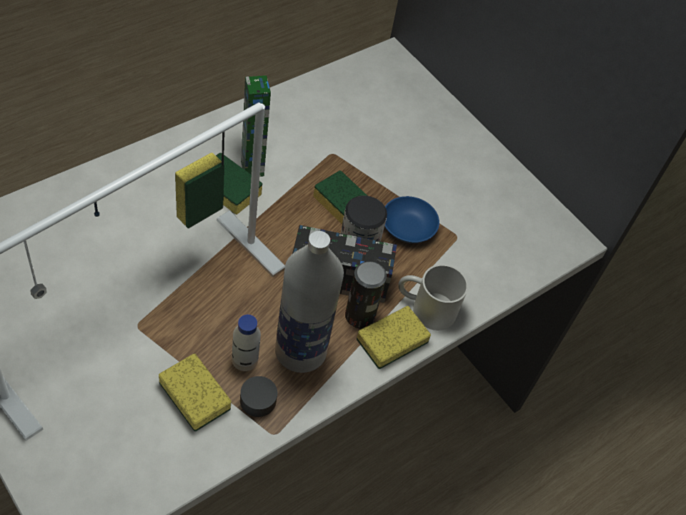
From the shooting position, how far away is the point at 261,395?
1478mm

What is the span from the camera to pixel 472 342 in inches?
92.45

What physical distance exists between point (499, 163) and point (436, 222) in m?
0.235

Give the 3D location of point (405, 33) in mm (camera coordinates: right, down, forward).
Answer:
(136, -486, 2022)

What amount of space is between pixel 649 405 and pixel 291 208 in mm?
1193

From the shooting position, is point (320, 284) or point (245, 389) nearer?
point (320, 284)

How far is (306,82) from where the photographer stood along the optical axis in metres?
1.944

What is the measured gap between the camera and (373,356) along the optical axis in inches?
61.39

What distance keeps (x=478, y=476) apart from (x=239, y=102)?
3.426 feet

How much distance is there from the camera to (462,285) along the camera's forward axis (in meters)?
1.600

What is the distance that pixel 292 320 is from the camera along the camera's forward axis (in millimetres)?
1426

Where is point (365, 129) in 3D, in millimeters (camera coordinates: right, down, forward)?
(46, -259, 1886)

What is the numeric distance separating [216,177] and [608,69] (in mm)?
693

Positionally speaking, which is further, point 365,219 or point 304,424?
point 365,219

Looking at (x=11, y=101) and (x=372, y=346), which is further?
(x=11, y=101)

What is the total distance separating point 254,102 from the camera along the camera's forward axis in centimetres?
161.3

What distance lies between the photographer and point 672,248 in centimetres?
270.8
